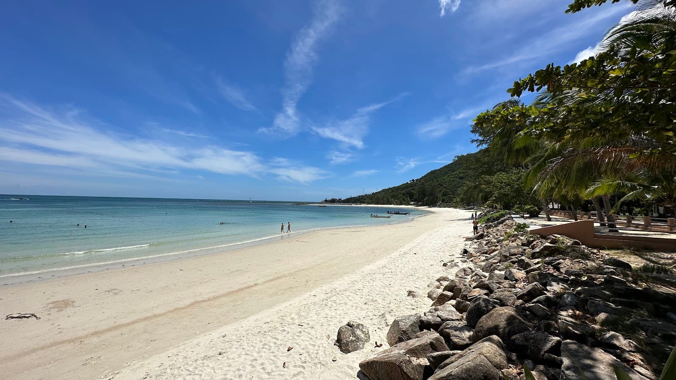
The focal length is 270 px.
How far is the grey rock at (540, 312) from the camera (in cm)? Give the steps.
Opposite edges: (527, 304), (550, 317)
Actual size ~ 35.7 cm
Size in pixels = sqrt((550 - 527)**2 + (317 - 304)**2) = 26 px
Distance = focal length * actual size / size in pixels = 270 * 35.7 / 26 = 370.7 cm
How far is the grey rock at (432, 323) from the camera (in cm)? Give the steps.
Opposite edges: (419, 321), (444, 321)
Actual size ~ 38.5 cm
Size in pixels = 444 - 419 = 25 px
Distance = focal length * actual size / size in pixels = 270 * 38.5 / 25 = 415.8 cm
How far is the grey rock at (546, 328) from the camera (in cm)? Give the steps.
Opposite edges: (535, 326), (559, 332)
Actual size ~ 29.9 cm
Size in pixels = sqrt((559 - 535)**2 + (332 - 326)**2) = 25 px
Distance = focal length * actual size / size in pixels = 270 * 29.9 / 25 = 322.9 cm
